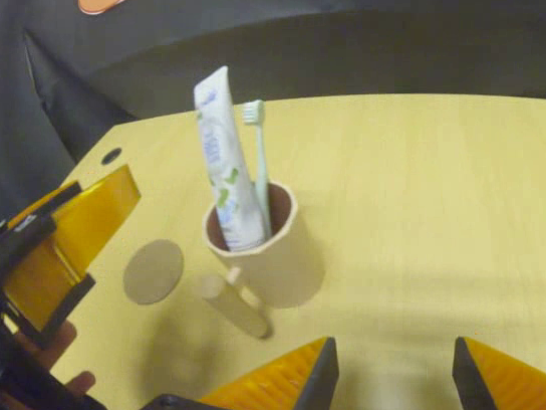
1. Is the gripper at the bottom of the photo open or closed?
It is open.
2. quick q: the round coaster seen at (153, 271) under 50cm from the cam?
Yes
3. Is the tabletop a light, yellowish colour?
Yes, it is.
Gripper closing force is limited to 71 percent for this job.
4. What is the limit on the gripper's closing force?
The gripper's closing force is limited to 71 percent.
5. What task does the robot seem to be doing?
It seems to be handling a cup that holds toiletries on a table.
6. Estimate depth: the cup seen at (260, 248). I need it in cm. Answer in a sentence.
The camera sees the cup seen at (260, 248) at a depth of 22.7cm.
